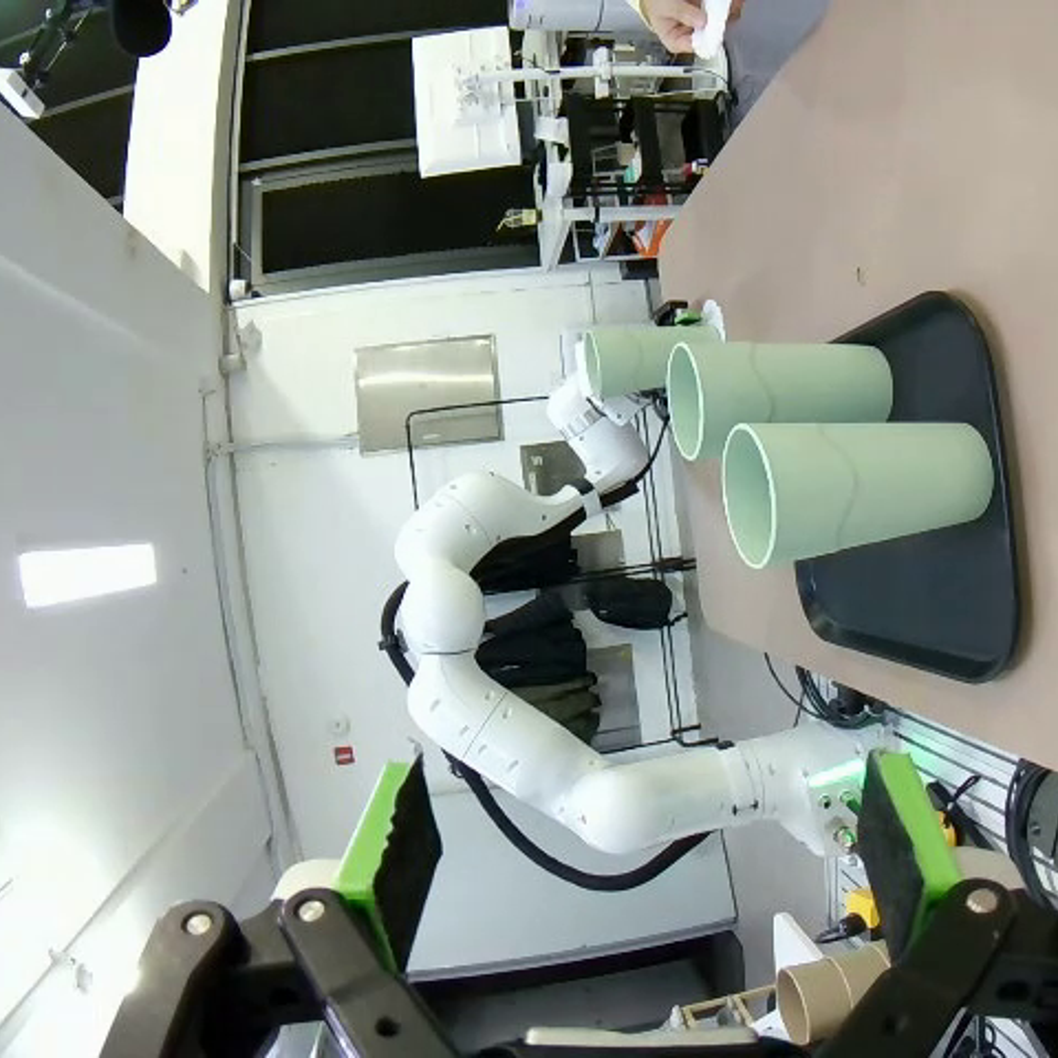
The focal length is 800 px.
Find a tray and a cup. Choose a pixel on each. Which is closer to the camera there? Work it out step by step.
Tray: at (926, 600), depth ≈ 57.5 cm
Cup: at (814, 490), depth ≈ 43.5 cm
Comparison: 43.5 < 57.5
Closer to the camera: cup
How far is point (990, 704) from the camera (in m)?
0.504
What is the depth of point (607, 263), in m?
4.272
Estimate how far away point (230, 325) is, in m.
3.817
